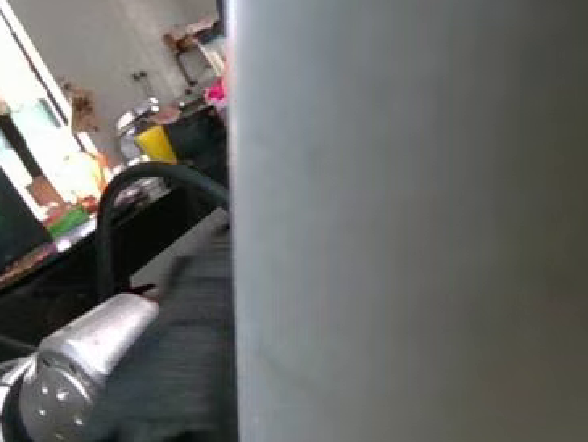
what depth is the point at (71, 429) at
A) 0.203 metres
B) 0.304 metres
Answer: B) 0.304 metres
For this image, is the point at (314, 407) less than 0.04 metres away from the camera?
A) No
B) Yes
Answer: A) No
I want to know how far the point at (361, 441) is from the camera.
A) 0.063 metres
B) 0.089 metres
Answer: A) 0.063 metres
Less than 0.031 metres from the camera: is that where the point at (290, 57) is?
A) No
B) Yes
Answer: A) No
Tell me if the point at (559, 94) is beyond 0.036 metres from the camera.
A) Yes
B) No
Answer: A) Yes
How far is the point at (516, 25) from where the picture was taken?
A) 0.097 metres
B) 0.201 metres
C) 0.047 metres
D) 0.022 metres
Answer: C) 0.047 metres
Estimate the camera's range to the point at (505, 145).
A) 0.103 metres
B) 0.049 metres
Answer: B) 0.049 metres
